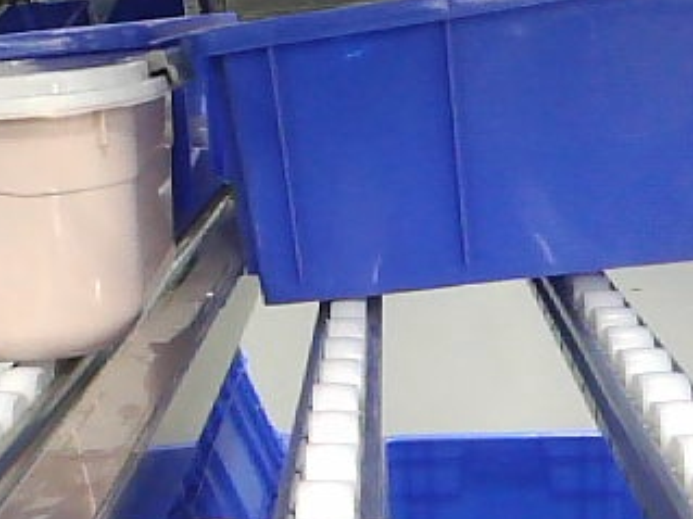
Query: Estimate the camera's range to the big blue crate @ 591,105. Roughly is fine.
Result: About 0.62 m
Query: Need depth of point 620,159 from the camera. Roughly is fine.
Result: About 0.63 m
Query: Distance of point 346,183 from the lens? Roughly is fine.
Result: About 0.62 m
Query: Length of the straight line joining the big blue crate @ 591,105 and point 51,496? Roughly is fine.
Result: About 0.38 m
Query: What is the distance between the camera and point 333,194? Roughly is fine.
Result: About 0.62 m
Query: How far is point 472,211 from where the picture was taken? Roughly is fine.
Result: About 0.63 m
